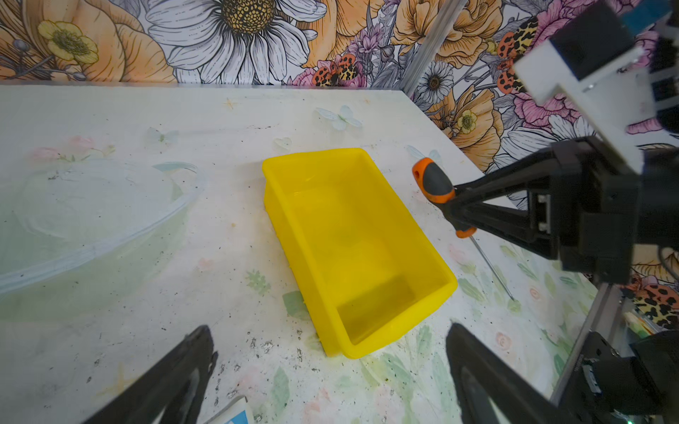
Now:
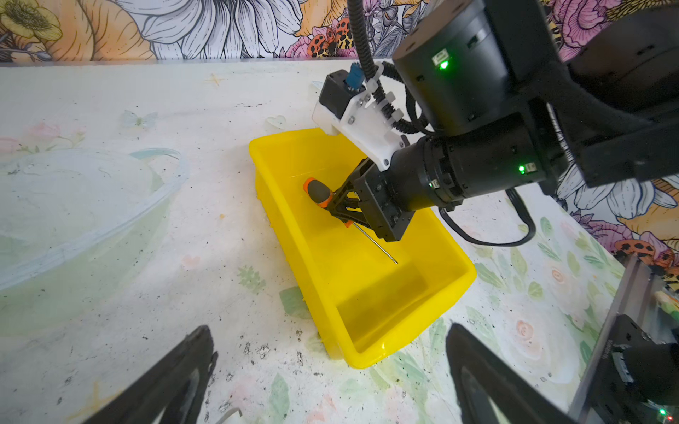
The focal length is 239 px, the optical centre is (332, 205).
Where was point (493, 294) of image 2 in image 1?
[475, 307]
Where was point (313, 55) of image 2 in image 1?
[317, 84]
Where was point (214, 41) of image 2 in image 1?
[229, 69]
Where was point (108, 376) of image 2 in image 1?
[131, 360]
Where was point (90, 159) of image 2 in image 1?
[119, 169]
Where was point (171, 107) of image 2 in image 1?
[190, 126]
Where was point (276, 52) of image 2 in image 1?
[284, 80]
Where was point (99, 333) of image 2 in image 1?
[124, 323]
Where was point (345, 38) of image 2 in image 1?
[346, 71]
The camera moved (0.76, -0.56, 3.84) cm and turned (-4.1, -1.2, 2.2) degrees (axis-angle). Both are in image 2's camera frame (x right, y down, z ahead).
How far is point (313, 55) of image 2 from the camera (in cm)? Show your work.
In image 1: (317, 84)
Lens distortion: small, but non-square pixels can throw off triangulation
Depth ≈ 58.2 cm
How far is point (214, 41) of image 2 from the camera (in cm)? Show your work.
In image 1: (229, 69)
Lens distortion: small, but non-square pixels can throw off triangulation
Depth ≈ 45.6 cm
